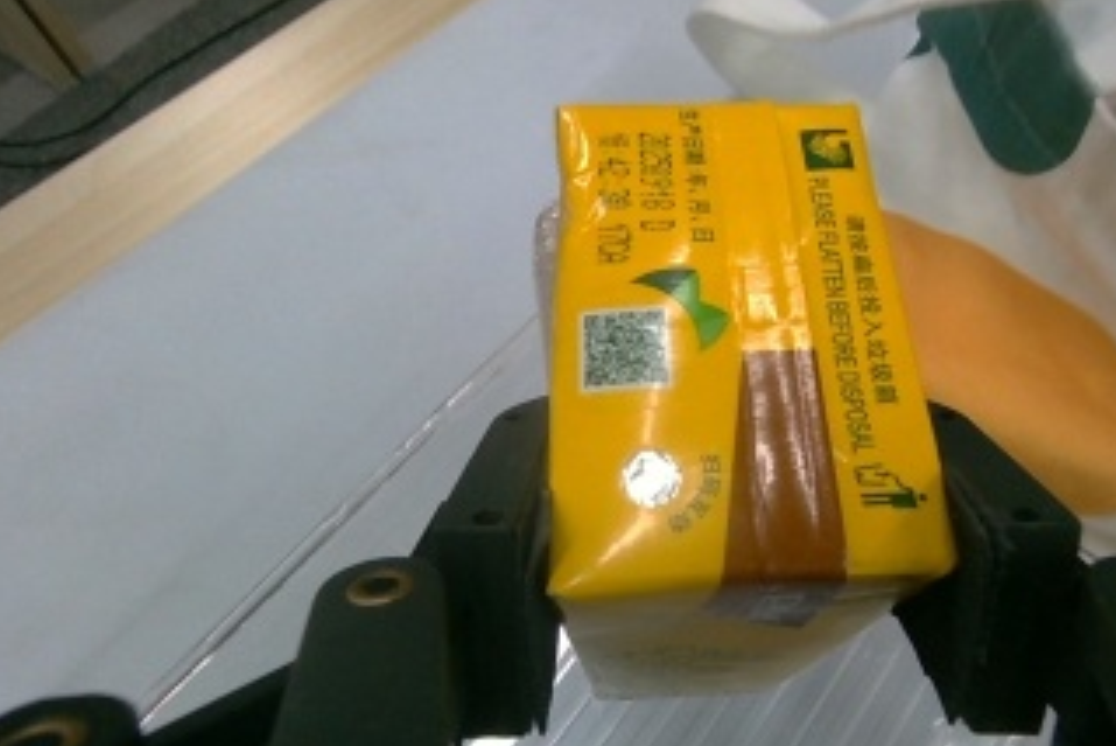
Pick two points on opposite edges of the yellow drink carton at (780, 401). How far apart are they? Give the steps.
Real size ≈ 3.9 cm
Endpoints: (551, 401), (921, 401)
Apparent size = 921 - 551 = 370 px
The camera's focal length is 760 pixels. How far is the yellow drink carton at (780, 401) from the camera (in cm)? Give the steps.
Distance from the camera = focal length × real size / apparent size = 760 × 3.9 / 370 = 8.0 cm
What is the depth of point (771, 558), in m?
0.07
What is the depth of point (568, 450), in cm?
7.8
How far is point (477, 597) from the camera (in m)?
0.07
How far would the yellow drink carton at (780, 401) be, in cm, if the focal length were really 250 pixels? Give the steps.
Distance from the camera = focal length × real size / apparent size = 250 × 3.9 / 370 = 2.6 cm
